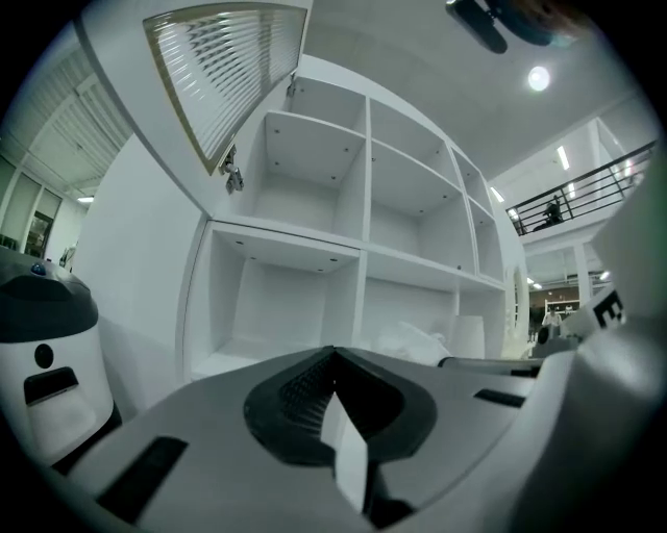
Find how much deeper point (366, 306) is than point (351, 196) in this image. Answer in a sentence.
It's 148 millimeters farther away.
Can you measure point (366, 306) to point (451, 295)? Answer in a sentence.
I get 509 millimeters.
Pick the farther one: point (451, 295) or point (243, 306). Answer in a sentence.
Point (451, 295) is the farther one.
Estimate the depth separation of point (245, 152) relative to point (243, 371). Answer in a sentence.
I'd say 207 millimeters.
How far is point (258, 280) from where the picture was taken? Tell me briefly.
Depth: 454 millimeters.
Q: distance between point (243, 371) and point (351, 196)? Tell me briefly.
Roughly 427 millimeters.
